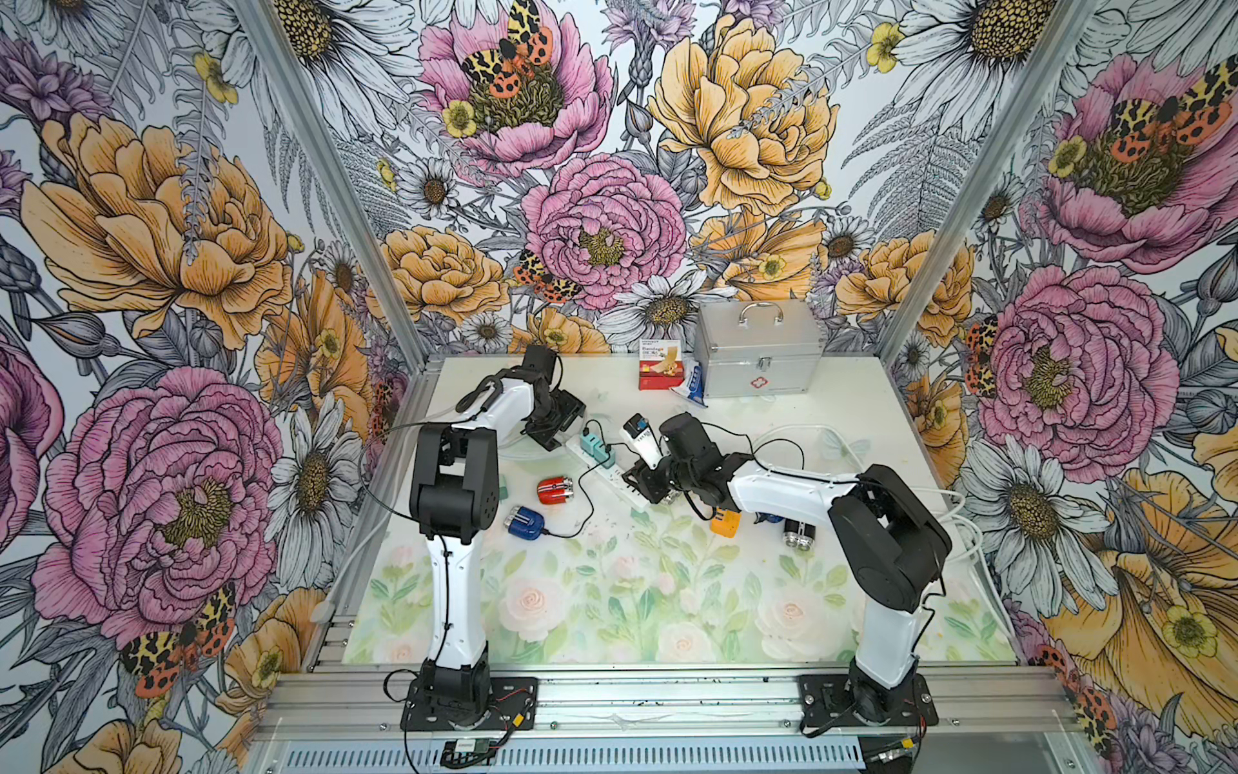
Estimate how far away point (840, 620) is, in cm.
83.9
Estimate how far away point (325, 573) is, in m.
0.903
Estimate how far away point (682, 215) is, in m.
0.987
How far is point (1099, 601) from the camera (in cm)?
71.1
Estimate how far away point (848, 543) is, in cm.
51.6
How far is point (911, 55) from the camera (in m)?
0.784
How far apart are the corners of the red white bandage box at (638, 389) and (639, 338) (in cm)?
14.0
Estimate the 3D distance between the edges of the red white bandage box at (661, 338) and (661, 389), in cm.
14.7
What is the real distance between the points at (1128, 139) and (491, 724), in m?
1.216
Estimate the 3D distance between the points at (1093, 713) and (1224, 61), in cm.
85.9
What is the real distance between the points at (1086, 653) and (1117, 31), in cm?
89.1
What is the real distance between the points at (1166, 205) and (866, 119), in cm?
44.1
